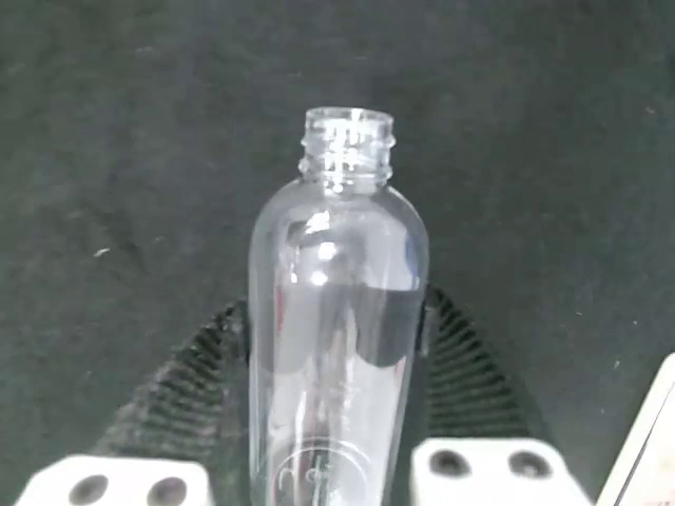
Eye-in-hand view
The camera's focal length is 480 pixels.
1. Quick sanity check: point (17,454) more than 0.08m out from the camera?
Yep
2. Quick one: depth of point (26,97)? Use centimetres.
~11.1cm
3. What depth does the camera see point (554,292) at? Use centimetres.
~16.4cm
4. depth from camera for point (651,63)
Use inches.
~5.8in
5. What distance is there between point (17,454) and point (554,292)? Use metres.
~0.174m
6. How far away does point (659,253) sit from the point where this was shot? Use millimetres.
~168mm
